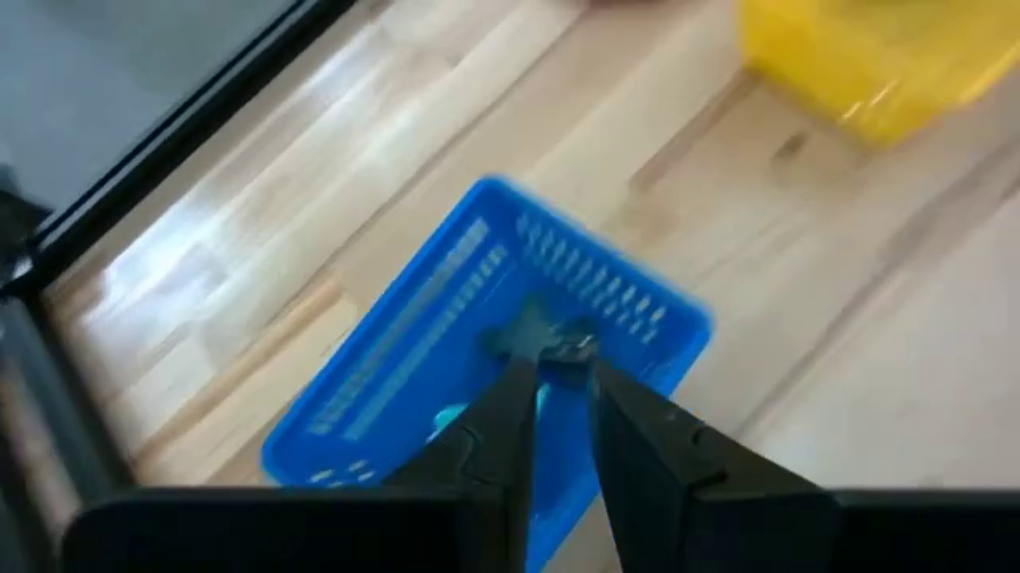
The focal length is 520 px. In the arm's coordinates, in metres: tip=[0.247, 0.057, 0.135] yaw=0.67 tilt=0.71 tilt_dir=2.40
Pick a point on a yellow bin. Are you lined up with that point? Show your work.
Yellow bin: at (886, 62)
Where the gripper would land if lowered straight down: (579, 434)
Gap right in the image ≈ 0.135 m
Gap up in the image ≈ 0.141 m
Image right, in the arm's axes = (cos(yaw), sin(yaw)) = (cos(0.67), sin(0.67)) = (0.784, 0.621)
Image up, in the arm's axes = (-sin(yaw), cos(yaw)) = (-0.621, 0.784)
Move = gap right · image right + gap up · image up = 0.135 · (0.784, 0.621) + 0.141 · (-0.621, 0.784) = (0.018, 0.194) m
Target = tip + move = (0.247, 0.057) + (0.018, 0.194) = (0.265, 0.251) m
Length of the move = √(0.018² + 0.194²) = 0.195 m
Lined up (within 0.02 m)? 0.195 ≥ 0.02, so no
